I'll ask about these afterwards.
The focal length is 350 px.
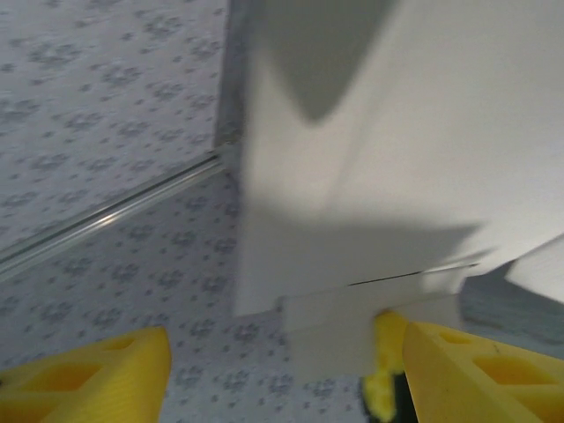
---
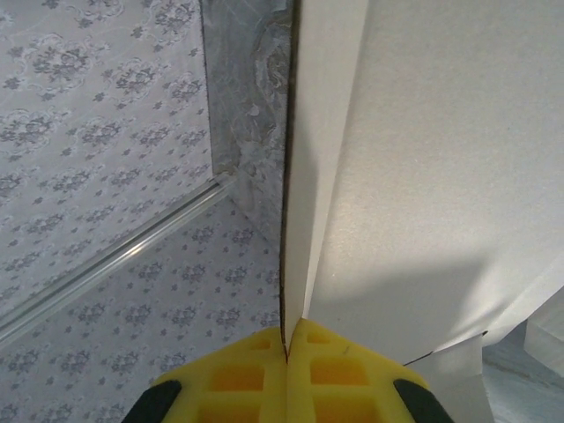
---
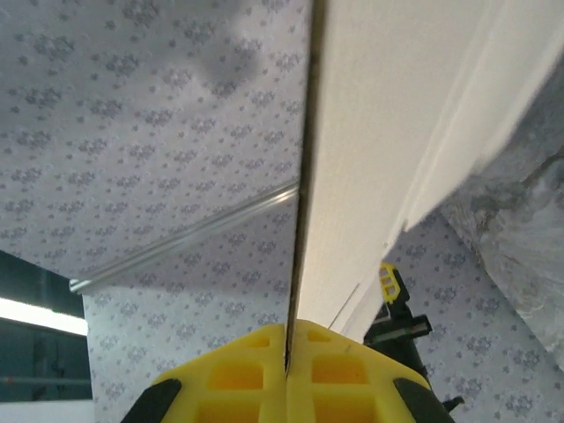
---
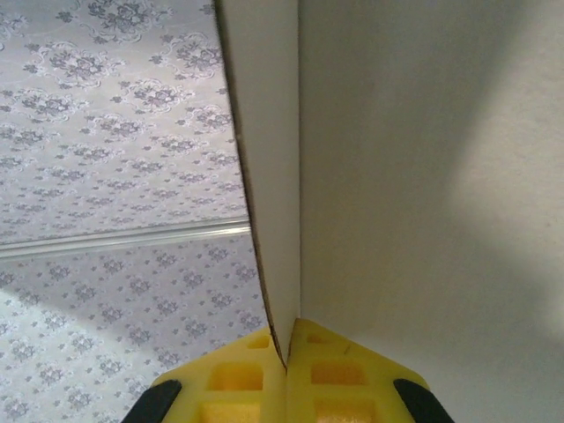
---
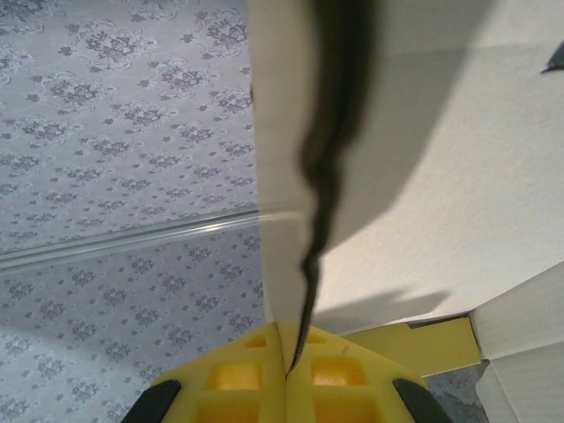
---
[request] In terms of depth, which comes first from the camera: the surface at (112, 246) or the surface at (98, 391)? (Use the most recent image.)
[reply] surface at (98, 391)
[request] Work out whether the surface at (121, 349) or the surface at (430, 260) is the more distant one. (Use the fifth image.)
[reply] surface at (121, 349)
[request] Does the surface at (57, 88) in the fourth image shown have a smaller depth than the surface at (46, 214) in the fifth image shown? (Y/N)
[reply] Y
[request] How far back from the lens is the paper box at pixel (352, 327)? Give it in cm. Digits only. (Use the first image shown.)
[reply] 22.0
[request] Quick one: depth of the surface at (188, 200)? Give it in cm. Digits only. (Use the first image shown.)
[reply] 76.1
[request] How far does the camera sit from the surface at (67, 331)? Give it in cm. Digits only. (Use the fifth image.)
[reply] 71.8
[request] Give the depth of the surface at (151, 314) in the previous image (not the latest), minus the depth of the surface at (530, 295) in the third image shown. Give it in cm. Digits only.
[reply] 18.6
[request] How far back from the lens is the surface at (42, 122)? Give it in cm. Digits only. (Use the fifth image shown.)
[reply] 44.4
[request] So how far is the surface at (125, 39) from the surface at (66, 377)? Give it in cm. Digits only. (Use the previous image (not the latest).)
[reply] 76.1
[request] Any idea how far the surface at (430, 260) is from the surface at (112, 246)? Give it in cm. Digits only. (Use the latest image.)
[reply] 79.0
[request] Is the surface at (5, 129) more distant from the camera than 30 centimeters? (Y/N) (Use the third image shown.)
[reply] Y
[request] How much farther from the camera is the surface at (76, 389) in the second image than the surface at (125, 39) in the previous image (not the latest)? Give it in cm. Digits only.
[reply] 26.4
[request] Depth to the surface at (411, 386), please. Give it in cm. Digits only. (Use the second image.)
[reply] 6.1
